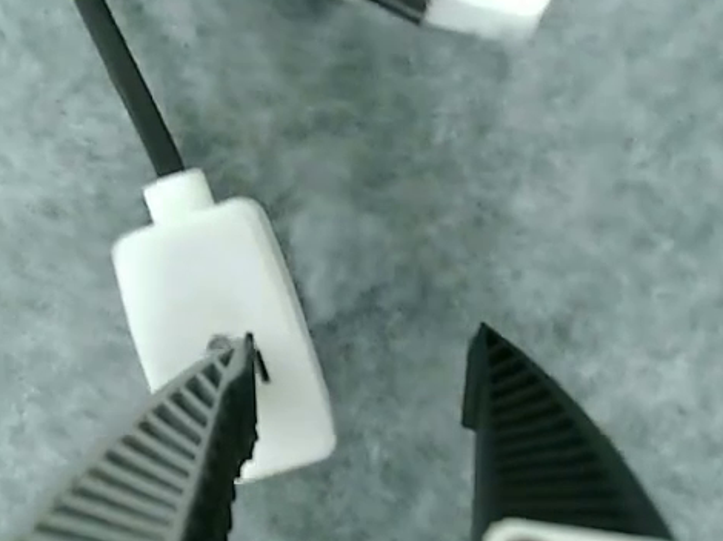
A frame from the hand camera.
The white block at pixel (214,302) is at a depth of twelve centimetres.
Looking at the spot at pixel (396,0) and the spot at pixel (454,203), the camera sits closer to the spot at pixel (396,0).
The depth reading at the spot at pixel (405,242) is fourteen centimetres.
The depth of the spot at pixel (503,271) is fourteen centimetres.
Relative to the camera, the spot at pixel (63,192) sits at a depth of fourteen centimetres.
